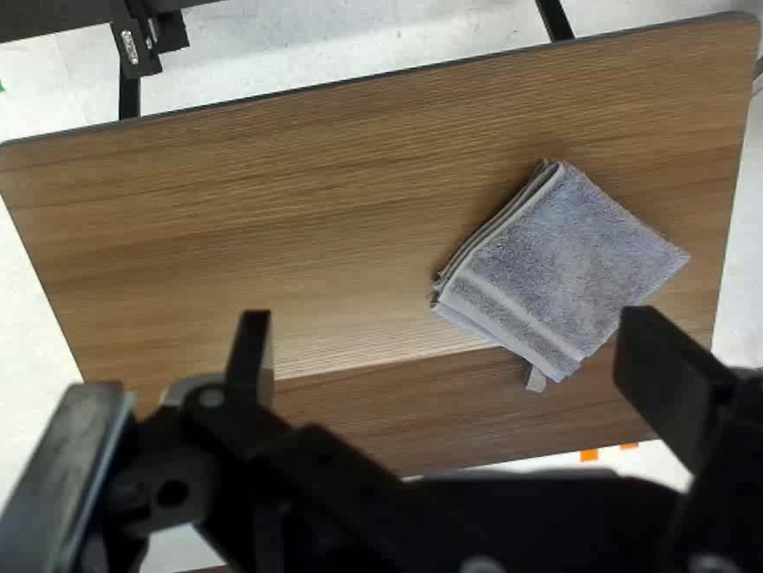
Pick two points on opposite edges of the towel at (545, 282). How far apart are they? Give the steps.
True span: about 17.1 cm
Edges: (491, 340), (619, 205)
Span in the image = sqrt((619 - 491)^2 + (340 - 205)^2) = 186 px
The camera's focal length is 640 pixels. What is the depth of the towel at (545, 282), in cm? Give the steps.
Depth = focal length * true span / span in the image = 640 * 17.1 / 186 = 58.8 cm
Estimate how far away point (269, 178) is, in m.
0.56
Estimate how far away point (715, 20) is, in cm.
53.5
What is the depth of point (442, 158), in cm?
56.0
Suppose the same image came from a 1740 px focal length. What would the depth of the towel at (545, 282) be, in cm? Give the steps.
Depth = focal length * true span / span in the image = 1740 * 17.1 / 186 = 160.0 cm
